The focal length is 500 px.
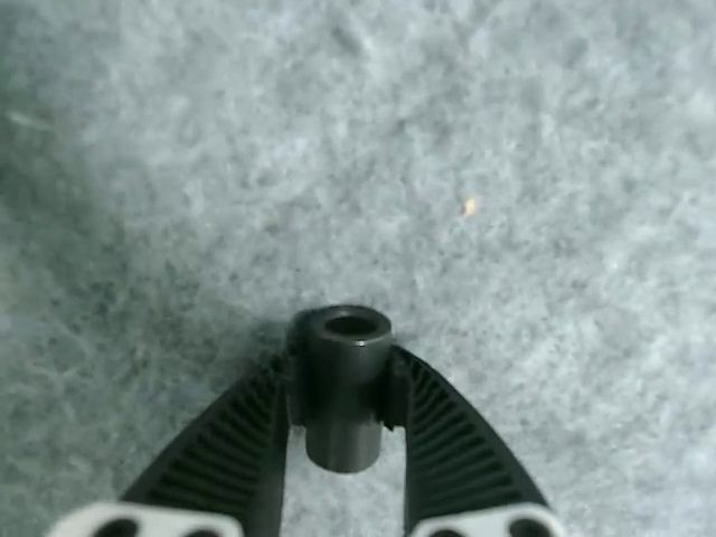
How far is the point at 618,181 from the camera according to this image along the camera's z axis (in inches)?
3.54

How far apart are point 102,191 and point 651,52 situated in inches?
3.90

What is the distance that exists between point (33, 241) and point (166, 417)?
0.154 feet

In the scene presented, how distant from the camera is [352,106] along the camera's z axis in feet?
0.286

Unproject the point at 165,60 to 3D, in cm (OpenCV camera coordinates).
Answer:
(-3.5, -3.5, 8.6)

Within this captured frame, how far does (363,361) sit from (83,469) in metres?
0.077

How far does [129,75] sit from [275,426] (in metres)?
0.068

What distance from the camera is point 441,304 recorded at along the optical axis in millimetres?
101

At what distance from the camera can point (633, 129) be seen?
0.086 meters

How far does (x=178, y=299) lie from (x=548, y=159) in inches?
3.01

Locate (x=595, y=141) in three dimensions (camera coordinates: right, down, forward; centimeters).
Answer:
(3.9, -2.2, 8.7)

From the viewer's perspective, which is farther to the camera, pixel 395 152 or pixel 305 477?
pixel 305 477

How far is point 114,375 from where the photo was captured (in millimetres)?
111

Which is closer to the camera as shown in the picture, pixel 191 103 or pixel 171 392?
pixel 191 103

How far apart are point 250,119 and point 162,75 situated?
1.6 cm

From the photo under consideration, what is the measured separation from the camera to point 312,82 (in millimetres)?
86

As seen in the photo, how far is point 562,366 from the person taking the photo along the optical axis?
0.106 m

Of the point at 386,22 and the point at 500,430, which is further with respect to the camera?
the point at 500,430

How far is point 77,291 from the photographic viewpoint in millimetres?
104

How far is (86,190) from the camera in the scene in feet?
0.313

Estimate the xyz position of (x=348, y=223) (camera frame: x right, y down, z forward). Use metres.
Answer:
(-0.004, -0.009, 0.095)
